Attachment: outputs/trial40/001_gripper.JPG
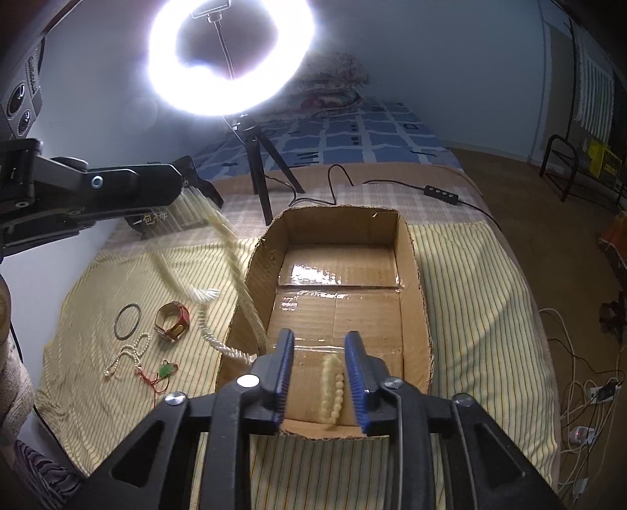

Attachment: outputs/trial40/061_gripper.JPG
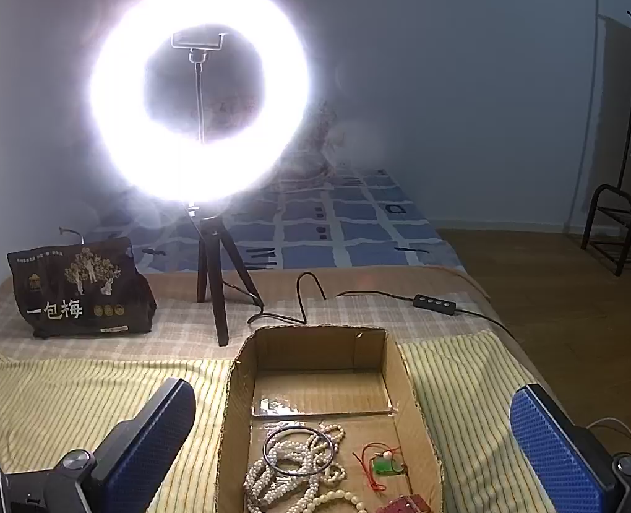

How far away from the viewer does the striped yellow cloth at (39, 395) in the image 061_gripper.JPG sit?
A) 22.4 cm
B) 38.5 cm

B

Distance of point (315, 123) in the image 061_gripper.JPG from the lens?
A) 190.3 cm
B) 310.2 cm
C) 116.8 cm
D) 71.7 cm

C

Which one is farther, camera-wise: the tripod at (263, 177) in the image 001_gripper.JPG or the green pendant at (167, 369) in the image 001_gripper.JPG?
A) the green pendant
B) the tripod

B

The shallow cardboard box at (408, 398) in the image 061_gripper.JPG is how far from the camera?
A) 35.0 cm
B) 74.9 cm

A

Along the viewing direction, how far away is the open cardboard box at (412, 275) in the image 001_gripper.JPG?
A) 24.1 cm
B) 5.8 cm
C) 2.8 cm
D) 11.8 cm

A

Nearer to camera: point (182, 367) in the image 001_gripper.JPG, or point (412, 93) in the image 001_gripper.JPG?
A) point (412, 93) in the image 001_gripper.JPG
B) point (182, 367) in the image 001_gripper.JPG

B

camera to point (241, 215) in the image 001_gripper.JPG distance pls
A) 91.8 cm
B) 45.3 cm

B

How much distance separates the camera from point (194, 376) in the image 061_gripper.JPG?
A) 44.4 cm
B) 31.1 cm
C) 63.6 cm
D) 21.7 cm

A

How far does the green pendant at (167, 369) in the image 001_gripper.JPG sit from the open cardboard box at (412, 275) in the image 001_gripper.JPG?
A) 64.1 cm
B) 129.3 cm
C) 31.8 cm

C

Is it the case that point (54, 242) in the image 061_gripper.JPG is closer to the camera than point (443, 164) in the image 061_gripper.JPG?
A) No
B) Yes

B

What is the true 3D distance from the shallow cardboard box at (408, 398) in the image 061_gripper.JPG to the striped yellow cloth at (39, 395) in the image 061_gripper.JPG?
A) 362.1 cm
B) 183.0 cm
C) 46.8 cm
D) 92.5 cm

C

